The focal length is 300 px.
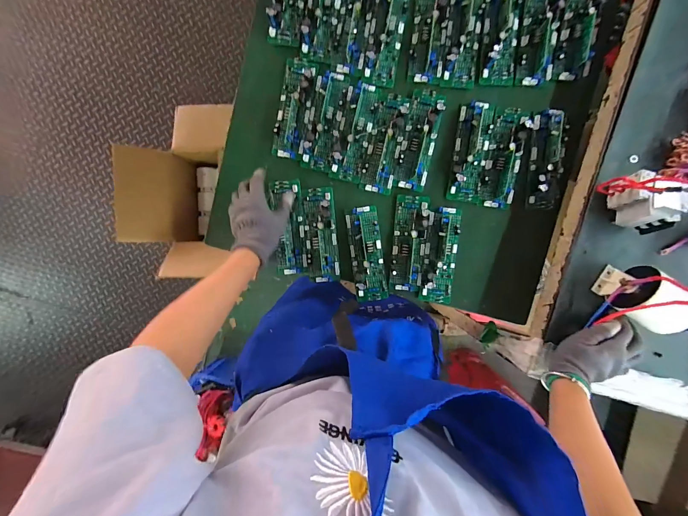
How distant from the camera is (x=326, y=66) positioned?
573 millimetres

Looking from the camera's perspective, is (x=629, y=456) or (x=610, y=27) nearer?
(x=610, y=27)

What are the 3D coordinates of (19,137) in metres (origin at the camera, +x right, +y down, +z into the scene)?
(-1.364, -0.507, 1.284)

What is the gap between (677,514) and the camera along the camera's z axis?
109.6 centimetres

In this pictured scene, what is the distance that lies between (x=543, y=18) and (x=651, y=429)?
4.766 ft

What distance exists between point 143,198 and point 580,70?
43.71 inches

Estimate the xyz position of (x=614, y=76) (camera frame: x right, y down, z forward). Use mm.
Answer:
(456, -305, 512)

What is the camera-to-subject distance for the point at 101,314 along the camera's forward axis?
136.2 cm

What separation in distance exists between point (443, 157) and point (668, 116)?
351mm

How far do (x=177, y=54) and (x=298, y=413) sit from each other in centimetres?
156.8

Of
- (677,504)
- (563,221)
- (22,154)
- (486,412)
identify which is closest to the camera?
(486,412)

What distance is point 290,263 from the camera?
0.58 metres

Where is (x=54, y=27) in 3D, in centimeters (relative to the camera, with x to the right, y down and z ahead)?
(-120.8, -96.5, 127.5)

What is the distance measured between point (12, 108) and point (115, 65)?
473mm

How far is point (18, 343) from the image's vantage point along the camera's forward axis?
138.7 cm

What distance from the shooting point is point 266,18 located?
1.825ft

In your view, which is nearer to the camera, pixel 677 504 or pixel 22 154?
pixel 677 504

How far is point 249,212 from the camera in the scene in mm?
464

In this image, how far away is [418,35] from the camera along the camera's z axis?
0.56 metres

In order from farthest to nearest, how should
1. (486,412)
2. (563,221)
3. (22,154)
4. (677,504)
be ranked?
1. (22,154)
2. (677,504)
3. (563,221)
4. (486,412)

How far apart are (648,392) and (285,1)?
915 mm

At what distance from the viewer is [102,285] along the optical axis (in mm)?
1344
